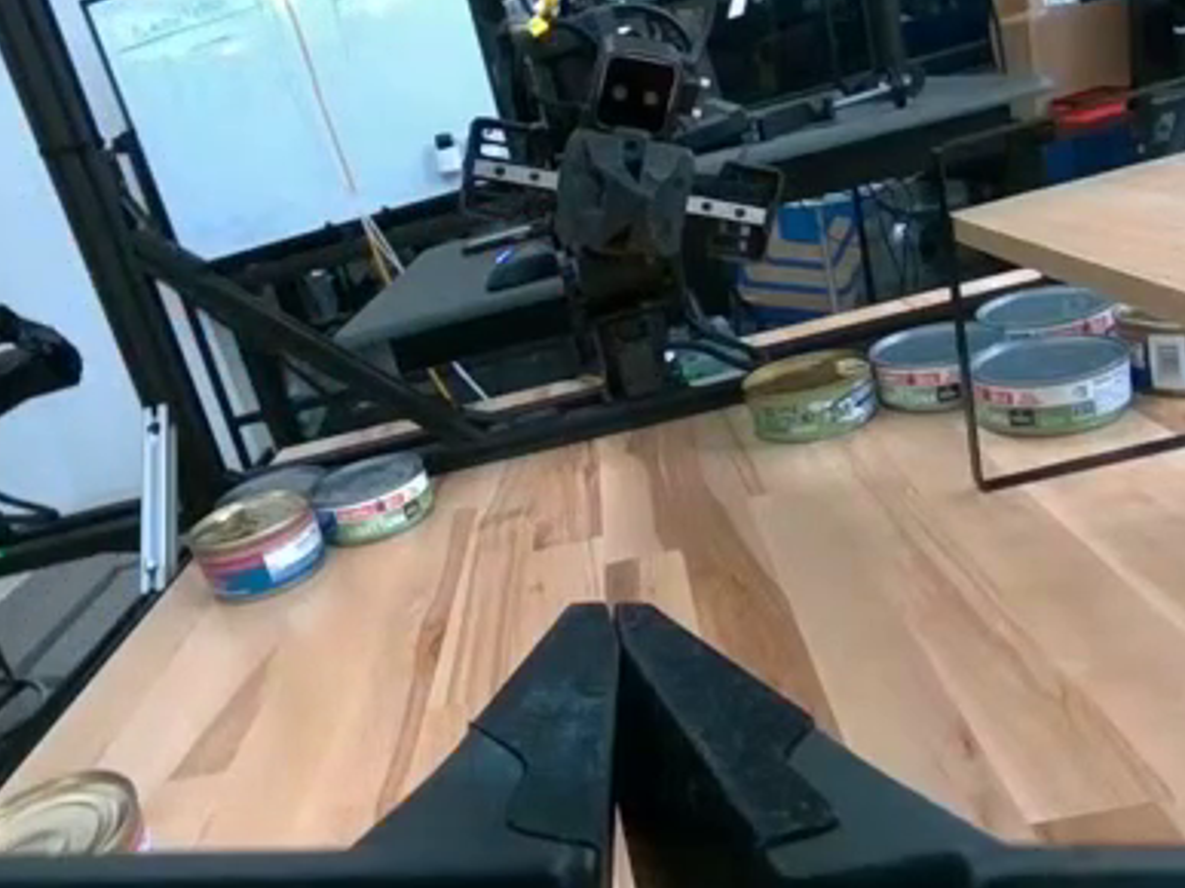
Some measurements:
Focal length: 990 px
Width-wise, the gold-lidded can near [809, 393] comes in at 8.0 cm.
The Euclidean distance from the green-labelled can near [1054, 384] to the gold-lidded can near [809, 393] measures 14.6 cm.
Looking at the gold-lidded can near [809, 393] and the green-labelled can near [1054, 384], what sits nearer the lens is the green-labelled can.
